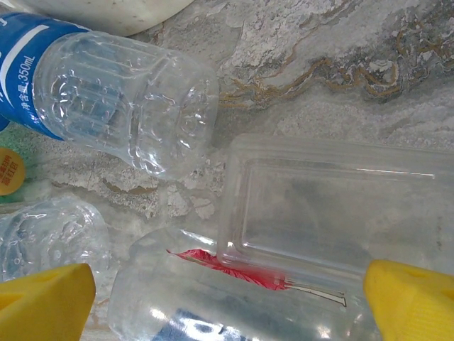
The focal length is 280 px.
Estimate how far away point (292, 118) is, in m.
0.160
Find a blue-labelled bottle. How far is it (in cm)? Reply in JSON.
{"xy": [131, 99], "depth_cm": 11.4}
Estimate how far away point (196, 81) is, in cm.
12.2
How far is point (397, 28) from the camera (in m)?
0.152
